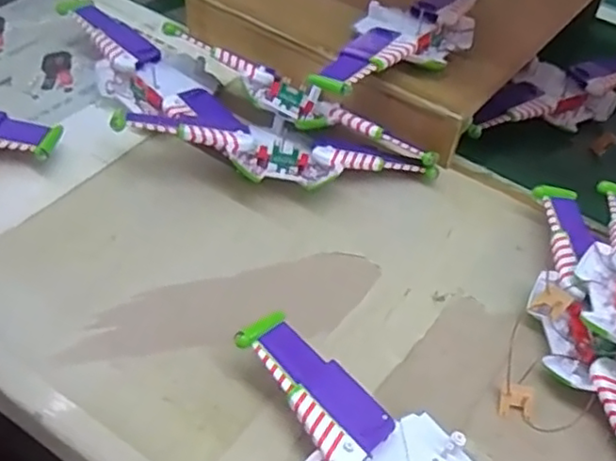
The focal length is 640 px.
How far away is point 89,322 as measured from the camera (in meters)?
0.478

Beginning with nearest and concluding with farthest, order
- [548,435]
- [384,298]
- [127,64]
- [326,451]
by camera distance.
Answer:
[326,451] < [548,435] < [384,298] < [127,64]

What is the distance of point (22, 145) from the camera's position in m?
0.580

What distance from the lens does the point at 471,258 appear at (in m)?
0.556

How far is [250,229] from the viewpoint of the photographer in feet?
1.811

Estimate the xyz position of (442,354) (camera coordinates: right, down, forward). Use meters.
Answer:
(0.104, 0.096, 0.485)

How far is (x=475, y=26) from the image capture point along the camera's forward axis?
0.671 m

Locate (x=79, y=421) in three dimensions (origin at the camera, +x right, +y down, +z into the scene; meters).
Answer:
(-0.153, 0.129, 0.427)

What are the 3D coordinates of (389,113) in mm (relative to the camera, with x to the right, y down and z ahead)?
(79, -111, 617)

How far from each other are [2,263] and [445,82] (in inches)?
16.95

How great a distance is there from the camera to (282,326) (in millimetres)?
449

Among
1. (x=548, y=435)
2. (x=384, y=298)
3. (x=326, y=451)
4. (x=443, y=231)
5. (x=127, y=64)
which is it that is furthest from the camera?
(x=127, y=64)

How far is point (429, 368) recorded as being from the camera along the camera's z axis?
18.75 inches

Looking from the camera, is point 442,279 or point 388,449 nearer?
point 388,449

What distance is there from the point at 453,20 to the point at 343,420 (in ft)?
1.450

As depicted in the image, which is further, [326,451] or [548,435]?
[548,435]

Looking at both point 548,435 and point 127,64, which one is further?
point 127,64

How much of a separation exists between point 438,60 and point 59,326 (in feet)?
1.363

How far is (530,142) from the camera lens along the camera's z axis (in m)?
0.720

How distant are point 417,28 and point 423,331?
320mm

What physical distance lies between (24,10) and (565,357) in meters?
0.695

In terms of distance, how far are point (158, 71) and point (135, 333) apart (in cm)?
30.3

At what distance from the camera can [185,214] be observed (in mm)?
559
